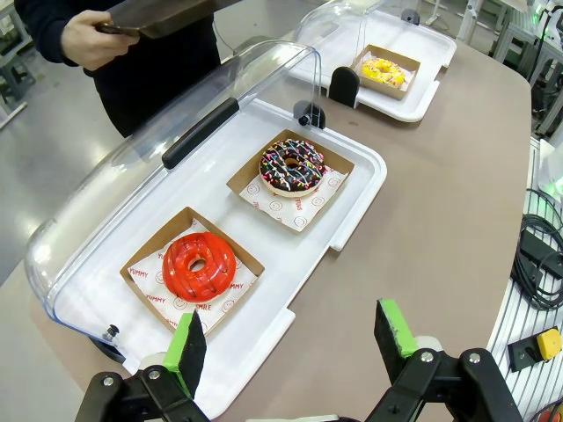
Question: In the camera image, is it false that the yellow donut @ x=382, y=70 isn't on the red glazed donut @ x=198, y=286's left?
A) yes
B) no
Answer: B

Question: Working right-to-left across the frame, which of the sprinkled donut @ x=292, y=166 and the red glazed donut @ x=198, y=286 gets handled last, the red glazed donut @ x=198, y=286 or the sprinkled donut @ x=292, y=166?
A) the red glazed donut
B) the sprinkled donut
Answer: A

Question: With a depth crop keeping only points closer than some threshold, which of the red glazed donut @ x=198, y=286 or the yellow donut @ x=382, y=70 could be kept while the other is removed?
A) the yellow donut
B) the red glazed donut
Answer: B

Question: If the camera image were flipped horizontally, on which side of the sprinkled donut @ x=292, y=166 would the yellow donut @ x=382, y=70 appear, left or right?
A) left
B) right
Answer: A

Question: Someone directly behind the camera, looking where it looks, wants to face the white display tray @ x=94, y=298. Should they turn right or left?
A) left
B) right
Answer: A

